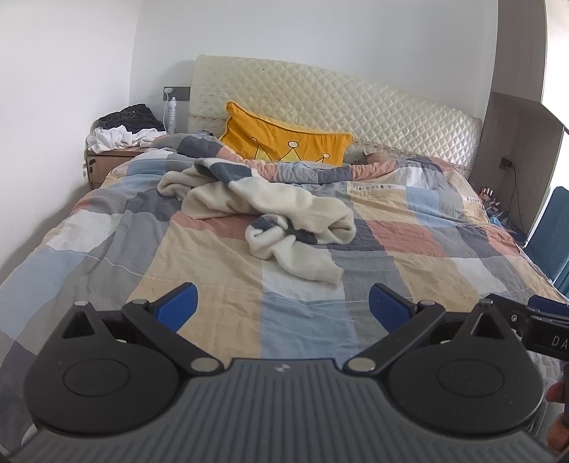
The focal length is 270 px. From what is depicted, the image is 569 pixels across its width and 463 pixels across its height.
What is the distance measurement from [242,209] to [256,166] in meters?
0.33

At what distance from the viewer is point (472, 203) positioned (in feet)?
3.56

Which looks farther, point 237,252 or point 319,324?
point 237,252

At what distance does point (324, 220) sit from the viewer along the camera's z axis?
2.322ft

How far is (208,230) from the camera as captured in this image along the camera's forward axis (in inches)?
26.13

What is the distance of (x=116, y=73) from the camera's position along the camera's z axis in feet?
3.88

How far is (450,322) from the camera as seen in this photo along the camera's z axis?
79 millimetres

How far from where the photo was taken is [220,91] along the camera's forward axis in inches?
53.47

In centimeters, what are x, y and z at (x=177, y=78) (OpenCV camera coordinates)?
(-66.7, -90.0, 140.8)

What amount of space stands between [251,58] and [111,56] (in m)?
0.84

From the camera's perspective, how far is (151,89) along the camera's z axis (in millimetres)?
1435

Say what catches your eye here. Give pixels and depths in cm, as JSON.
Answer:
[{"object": "headboard", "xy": [355, 103], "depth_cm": 136.7}, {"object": "yellow cushion", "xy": [285, 141], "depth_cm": 130.5}, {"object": "bed", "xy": [221, 249], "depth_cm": 60.6}, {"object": "cream garment", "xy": [270, 214], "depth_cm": 70.8}]

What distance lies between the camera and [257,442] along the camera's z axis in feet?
0.12

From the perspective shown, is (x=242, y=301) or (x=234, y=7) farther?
(x=234, y=7)

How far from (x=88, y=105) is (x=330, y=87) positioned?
133.4cm

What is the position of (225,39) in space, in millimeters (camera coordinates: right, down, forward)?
(-350, -1091, 1300)

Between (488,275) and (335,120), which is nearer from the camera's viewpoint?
(488,275)

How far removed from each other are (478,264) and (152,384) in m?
0.96
